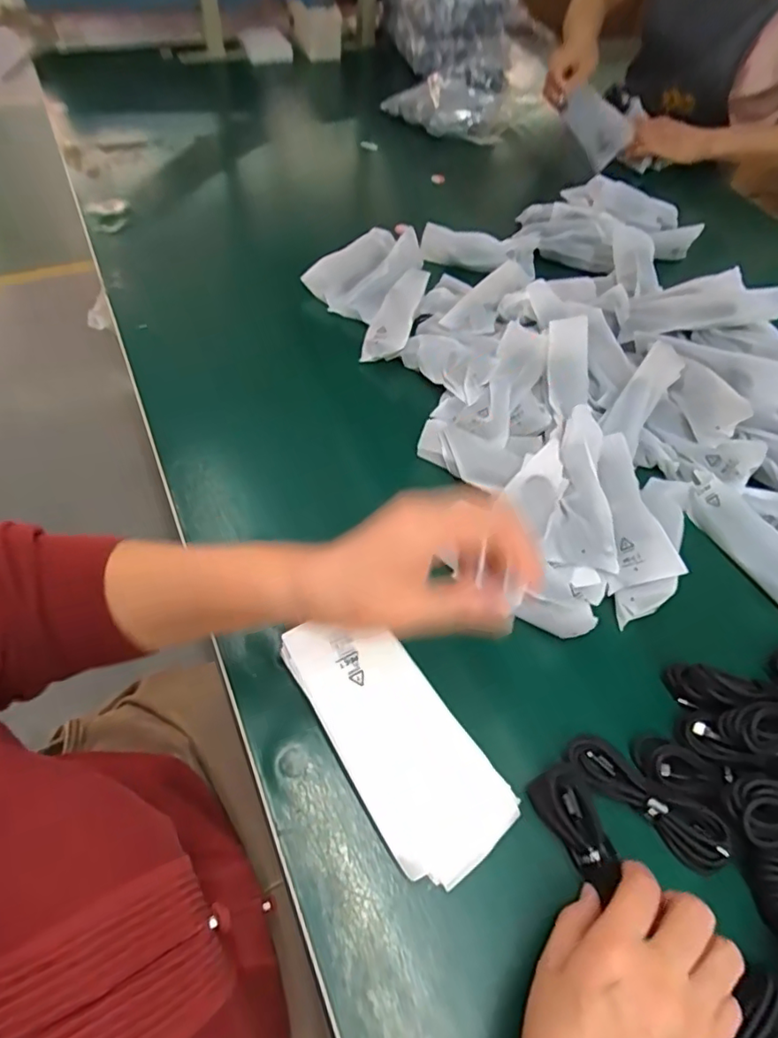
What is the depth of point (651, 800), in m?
0.362
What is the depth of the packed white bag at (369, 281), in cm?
67.2
